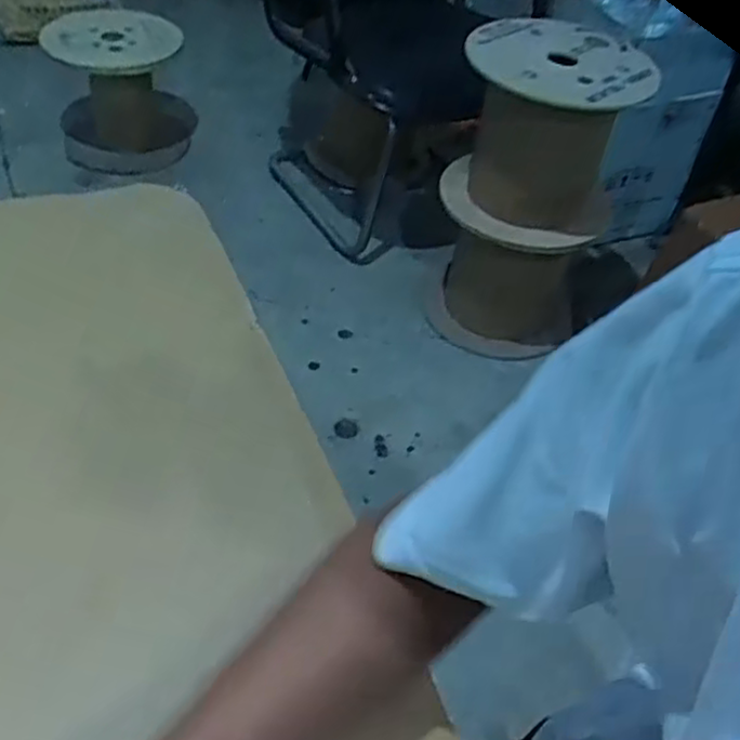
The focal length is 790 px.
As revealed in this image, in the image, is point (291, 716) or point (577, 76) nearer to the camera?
point (291, 716)

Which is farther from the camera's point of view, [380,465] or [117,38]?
[117,38]

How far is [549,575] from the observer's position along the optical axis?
35.5cm

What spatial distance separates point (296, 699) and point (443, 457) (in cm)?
121.4

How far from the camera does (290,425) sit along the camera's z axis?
1.869 ft

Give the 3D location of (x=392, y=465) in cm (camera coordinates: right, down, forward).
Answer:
(4.3, 18.7, 154.5)

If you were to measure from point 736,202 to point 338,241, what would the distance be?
0.927 meters

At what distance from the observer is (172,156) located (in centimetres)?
220.2

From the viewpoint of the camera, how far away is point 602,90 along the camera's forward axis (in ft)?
4.400

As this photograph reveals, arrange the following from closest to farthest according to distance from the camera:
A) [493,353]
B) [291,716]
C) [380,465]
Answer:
1. [291,716]
2. [380,465]
3. [493,353]

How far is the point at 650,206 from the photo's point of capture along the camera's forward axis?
2070 millimetres

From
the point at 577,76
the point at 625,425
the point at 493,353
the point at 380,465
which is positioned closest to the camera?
the point at 625,425

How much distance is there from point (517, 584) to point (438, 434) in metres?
1.226

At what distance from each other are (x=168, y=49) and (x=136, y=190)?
1.440 metres

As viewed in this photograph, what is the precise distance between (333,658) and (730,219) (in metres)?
1.232

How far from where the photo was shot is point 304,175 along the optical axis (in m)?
2.002

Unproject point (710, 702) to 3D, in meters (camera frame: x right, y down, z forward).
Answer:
(0.123, 0.120, 0.286)

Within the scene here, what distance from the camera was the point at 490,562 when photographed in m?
0.364

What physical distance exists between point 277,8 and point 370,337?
2.273 ft

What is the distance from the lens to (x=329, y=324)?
178.5 cm

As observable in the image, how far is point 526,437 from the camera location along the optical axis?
13.36 inches

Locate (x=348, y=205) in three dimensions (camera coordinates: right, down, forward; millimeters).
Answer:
(-54, -423, 2031)

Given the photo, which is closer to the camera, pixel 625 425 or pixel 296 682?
pixel 625 425
